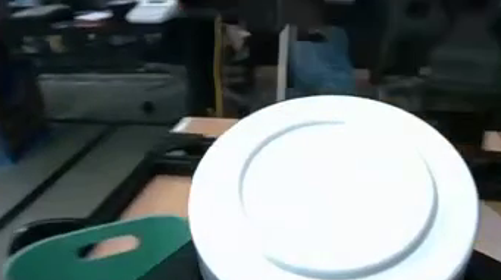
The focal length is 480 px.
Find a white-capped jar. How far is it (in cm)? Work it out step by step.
Pixel: (334, 245)
Opposite edges: (200, 261), (467, 261)
Size in the image = 467 - 200 = 267 px
Real size ≈ 3.8 cm
Distance = focal length · real size / size in the image = 480 · 3.8 / 267 = 6.8 cm
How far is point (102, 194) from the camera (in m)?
2.162
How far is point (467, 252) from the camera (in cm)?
6.7
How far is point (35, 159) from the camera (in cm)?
250.1
